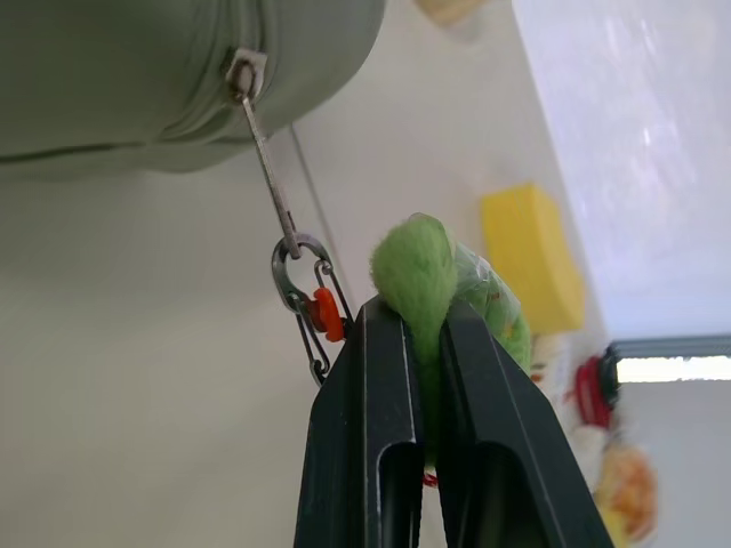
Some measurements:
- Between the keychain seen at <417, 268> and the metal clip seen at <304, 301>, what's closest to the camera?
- The keychain is closer to the camera.
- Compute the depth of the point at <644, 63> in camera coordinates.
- Roughly 618 millimetres from the viewpoint.
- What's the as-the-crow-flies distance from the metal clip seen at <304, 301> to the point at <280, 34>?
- My estimate is 68 millimetres.
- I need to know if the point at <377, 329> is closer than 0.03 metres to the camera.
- no
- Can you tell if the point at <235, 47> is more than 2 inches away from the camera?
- yes
